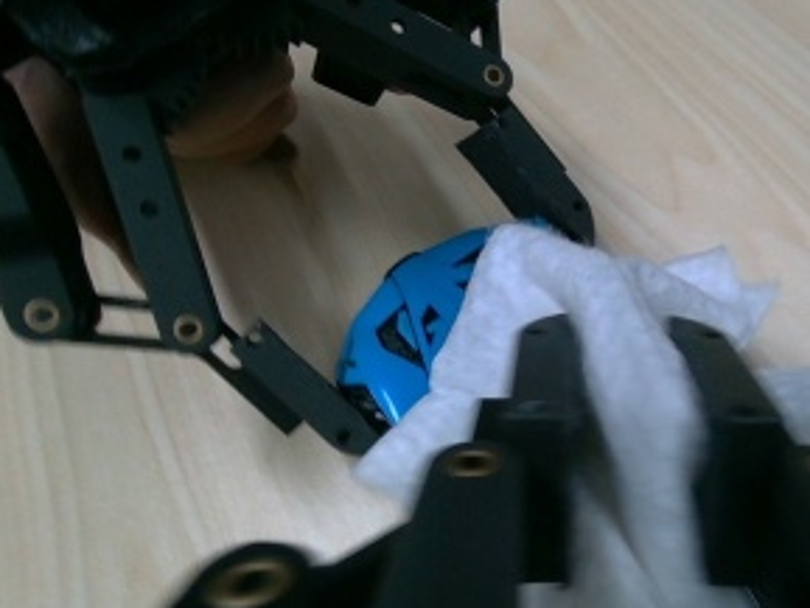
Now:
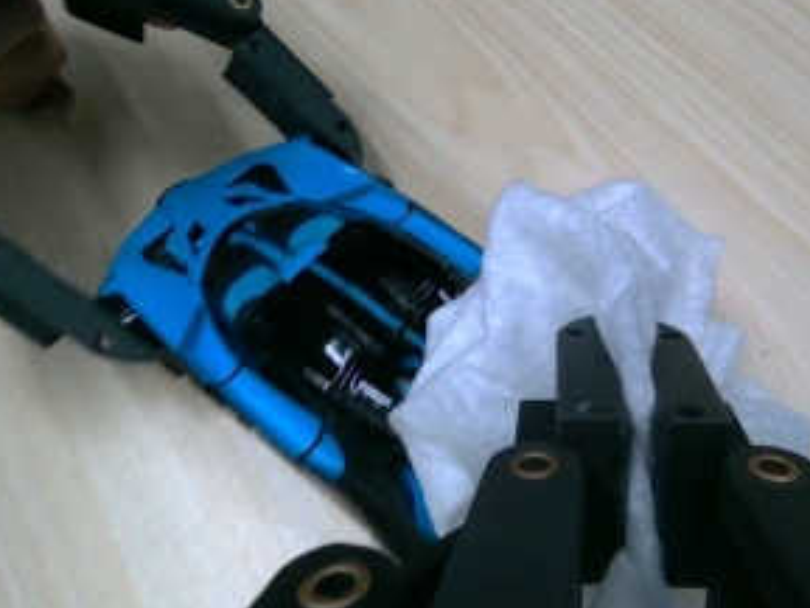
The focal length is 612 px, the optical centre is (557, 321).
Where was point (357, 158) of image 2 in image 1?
[589, 240]
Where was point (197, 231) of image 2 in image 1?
[430, 314]
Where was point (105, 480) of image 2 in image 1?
hidden
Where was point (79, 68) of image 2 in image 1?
[294, 125]
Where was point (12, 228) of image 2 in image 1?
[236, 287]
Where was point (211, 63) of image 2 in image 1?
[416, 122]
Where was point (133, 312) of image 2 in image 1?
[371, 403]
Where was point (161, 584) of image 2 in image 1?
out of view
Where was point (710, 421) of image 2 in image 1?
on the gripper
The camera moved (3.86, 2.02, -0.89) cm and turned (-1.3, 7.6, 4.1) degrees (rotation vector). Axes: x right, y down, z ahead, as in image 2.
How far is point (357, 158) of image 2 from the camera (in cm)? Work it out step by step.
Match in image 1: (589, 240)
Lens distortion: small
With the camera's turn undone = (589, 240) rotated by (1.3, -7.6, -4.1) degrees = (501, 226)
Parallax in x = 501 - 357 = 144 px
Pixels from centre = 501 - 557 = -56 px
Depth = (focal length * move right - pixels from centre * move ahead) / parallax = (612 * 3.86 - (-56) * (-0.89)) / 144 = (2362.32 - 49.84) / 144 = 2312.48 / 144 = 16.1 cm
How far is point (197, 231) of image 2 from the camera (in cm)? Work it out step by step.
Match in image 1: (430, 314)
Lens distortion: small
With the camera's turn undone = (430, 314) rotated by (1.3, -7.6, -4.1) degrees = (342, 312)
Parallax in x = 342 - 197 = 145 px
Pixels from centre = 342 - 557 = -215 px
Depth = (focal length * move right - pixels from centre * move ahead) / parallax = (612 * 3.86 - (-215) * (-0.89)) / 145 = (2362.32 - 191.35) / 145 = 2170.97 / 145 = 15.0 cm
